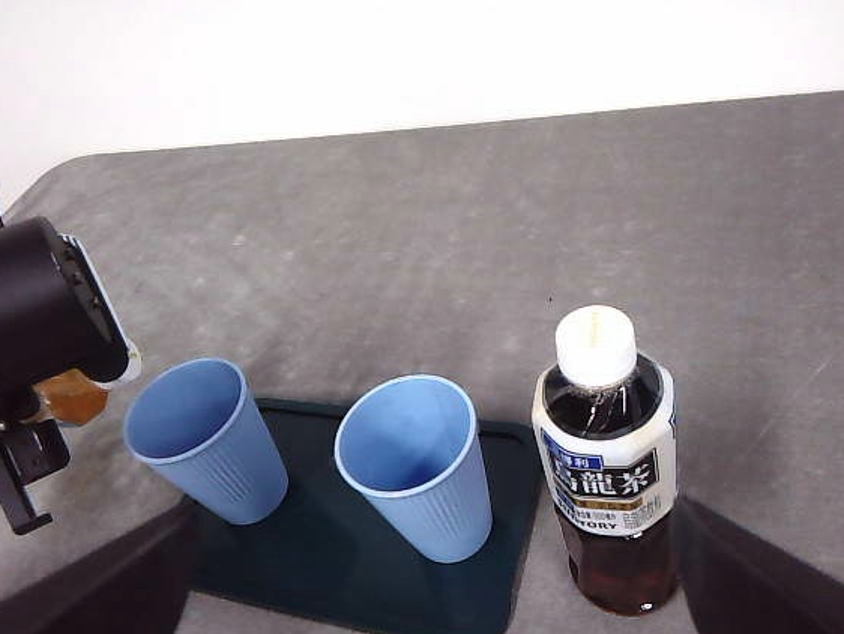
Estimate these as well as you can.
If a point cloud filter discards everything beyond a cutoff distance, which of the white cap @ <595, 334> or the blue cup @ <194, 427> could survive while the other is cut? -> the white cap
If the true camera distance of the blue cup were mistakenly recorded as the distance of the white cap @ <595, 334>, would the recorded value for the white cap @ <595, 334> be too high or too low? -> too high
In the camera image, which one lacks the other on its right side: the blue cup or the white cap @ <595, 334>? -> the white cap
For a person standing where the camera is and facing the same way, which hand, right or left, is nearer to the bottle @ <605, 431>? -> right
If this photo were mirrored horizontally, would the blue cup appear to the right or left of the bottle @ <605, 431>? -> right
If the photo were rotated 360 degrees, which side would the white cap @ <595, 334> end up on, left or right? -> right
